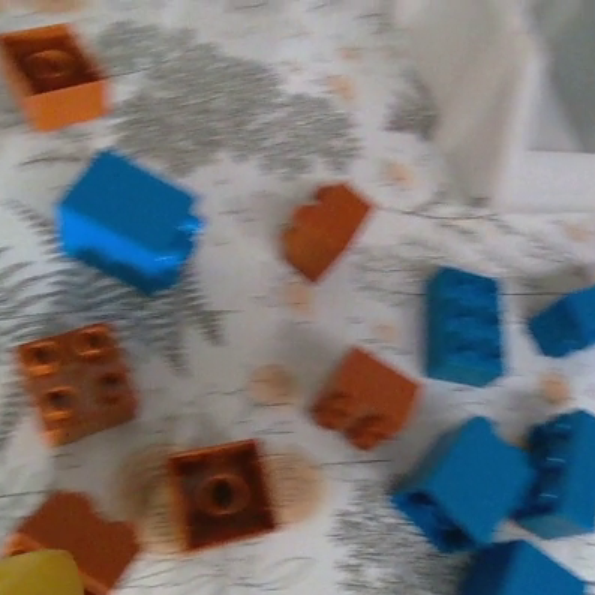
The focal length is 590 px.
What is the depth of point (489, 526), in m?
0.207
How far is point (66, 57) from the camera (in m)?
0.234
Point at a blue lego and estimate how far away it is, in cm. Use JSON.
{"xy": [129, 225], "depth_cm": 20.3}
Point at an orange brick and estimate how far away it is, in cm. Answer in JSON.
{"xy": [74, 370], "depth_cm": 18.7}
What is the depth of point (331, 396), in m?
0.213
